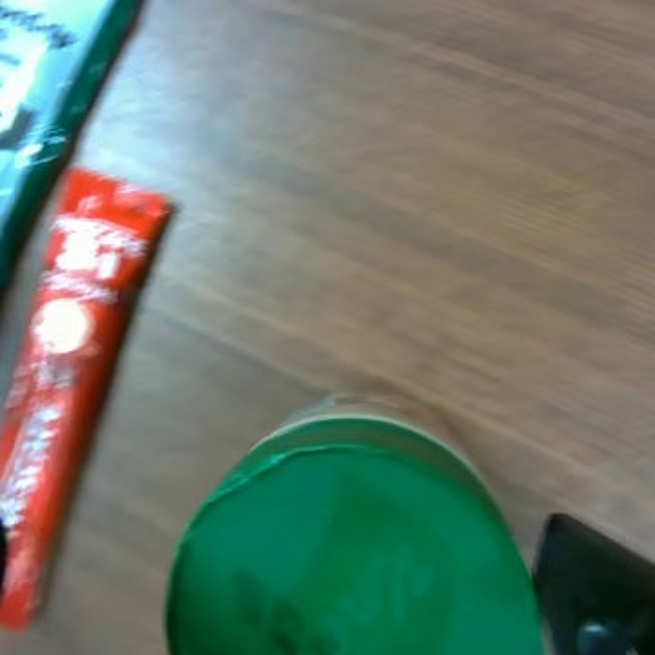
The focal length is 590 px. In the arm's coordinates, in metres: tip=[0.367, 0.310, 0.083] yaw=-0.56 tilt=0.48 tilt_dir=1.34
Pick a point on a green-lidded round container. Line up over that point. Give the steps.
Green-lidded round container: pixel (352, 544)
Where the gripper would land: (275, 531)
Gap right in the picture ≈ 0.013 m
Gap up in the picture ≈ -0.001 m
Picture right, in the arm's axes = (cos(yaw), sin(yaw)) = (cos(-0.56), sin(-0.56)) = (0.847, -0.531)
Picture up, in the arm's axes = (-sin(yaw), cos(yaw)) = (0.531, 0.847)
Move = gap right × picture right + gap up × picture up = 0.013 × (0.847, -0.531) + (-0.001) × (0.531, 0.847) = (0.010, -0.008) m
Goal = tip + move = (0.367, 0.310) + (0.010, -0.008) = (0.377, 0.302) m
Distance to move = √(0.010² + (-0.008)²) = 0.013 m
Lined up before moving (within 0.02 m)? 0.013 < 0.02, so yes
